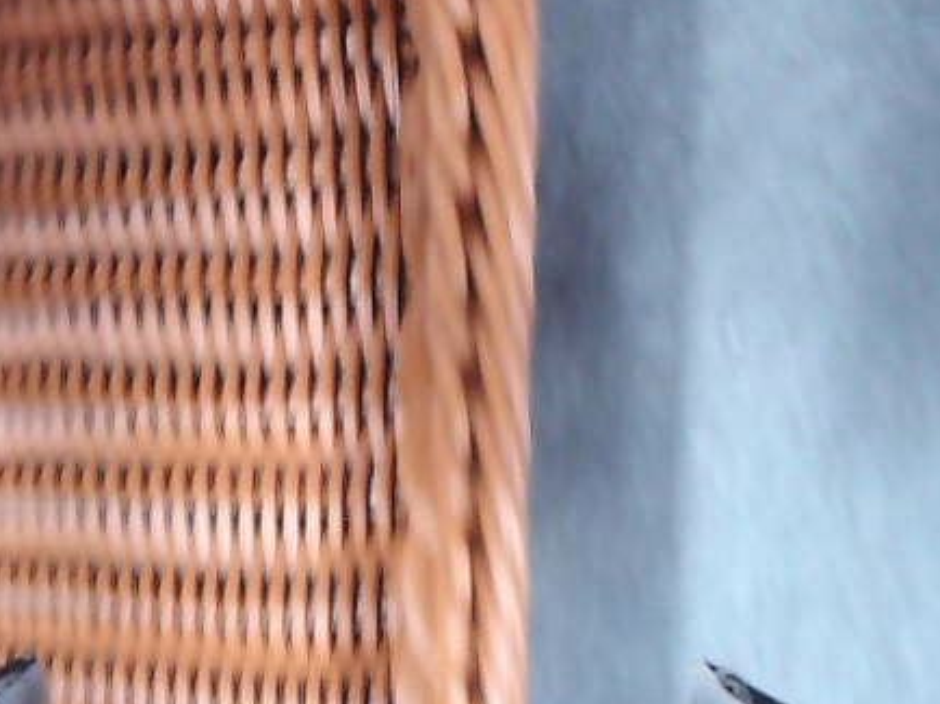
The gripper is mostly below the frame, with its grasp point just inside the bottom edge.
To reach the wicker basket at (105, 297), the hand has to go left.
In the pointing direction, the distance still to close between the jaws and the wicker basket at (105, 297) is 9 centimeters.
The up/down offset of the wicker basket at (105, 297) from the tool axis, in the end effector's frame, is 4 centimeters up.
